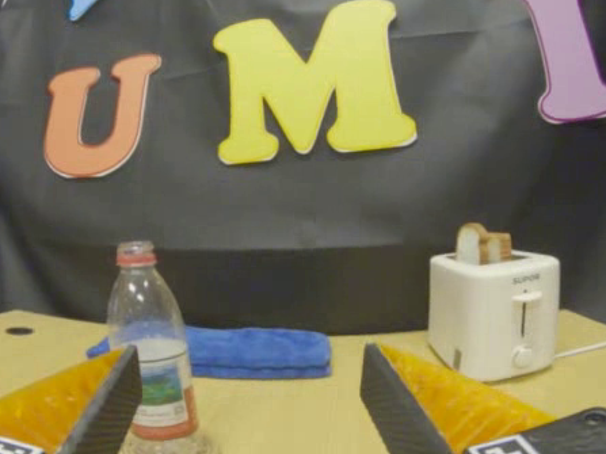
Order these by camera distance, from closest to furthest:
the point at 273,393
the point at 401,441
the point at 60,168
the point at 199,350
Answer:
the point at 401,441
the point at 273,393
the point at 199,350
the point at 60,168

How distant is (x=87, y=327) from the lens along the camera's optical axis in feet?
2.52

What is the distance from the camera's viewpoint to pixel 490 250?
53.2 centimetres

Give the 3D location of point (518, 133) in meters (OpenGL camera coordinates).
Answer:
(0.340, 0.150, -0.612)

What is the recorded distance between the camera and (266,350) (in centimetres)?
61.1

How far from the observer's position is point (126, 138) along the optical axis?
845 millimetres

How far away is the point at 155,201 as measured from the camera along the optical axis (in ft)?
2.68

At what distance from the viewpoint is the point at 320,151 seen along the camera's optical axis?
2.390 feet

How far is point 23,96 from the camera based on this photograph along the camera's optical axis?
937mm

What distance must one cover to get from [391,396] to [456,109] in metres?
0.63

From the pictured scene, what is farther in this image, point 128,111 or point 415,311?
point 128,111

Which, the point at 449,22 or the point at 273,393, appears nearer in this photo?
the point at 273,393

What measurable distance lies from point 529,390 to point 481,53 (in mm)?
567

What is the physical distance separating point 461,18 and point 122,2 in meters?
0.81

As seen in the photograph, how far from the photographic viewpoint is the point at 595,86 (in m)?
0.55

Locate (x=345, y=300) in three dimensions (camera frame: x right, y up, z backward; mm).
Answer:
(72, -141, -728)

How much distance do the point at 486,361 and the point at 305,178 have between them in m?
0.44

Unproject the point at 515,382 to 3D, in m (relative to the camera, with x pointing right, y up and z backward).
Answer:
(0.249, -0.214, -0.439)

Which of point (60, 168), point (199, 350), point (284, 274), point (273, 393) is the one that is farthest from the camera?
point (60, 168)

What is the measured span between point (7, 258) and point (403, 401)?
1.12 m

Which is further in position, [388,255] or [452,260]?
[388,255]

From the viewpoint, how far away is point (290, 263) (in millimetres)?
739

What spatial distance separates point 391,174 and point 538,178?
242mm
